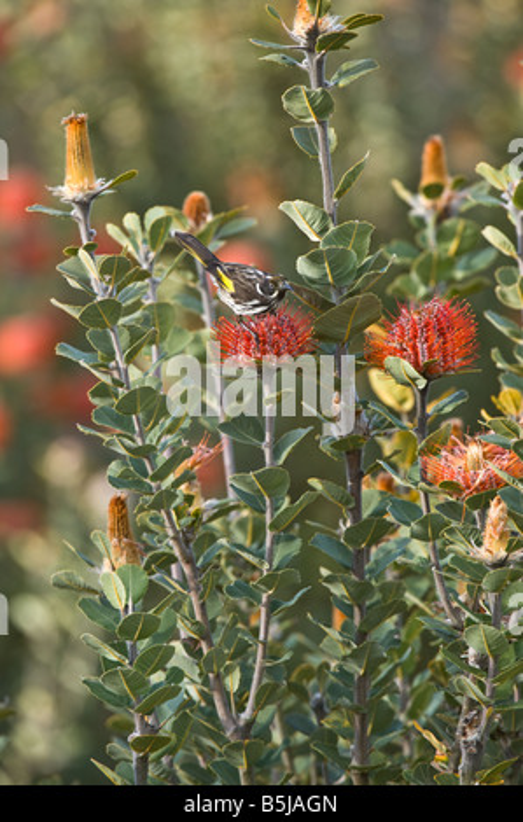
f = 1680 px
true-size winner the green leaf near <348, 319> vs the red banksia flower near <427, 338>: The red banksia flower
the vertical stem near <348, 460> or the dried banksia cone near <121, 532> larger: The vertical stem
the flower bud near <77, 156> length: 0.09 meters
measured depth of the flower bud near <77, 156>: 1.92 meters
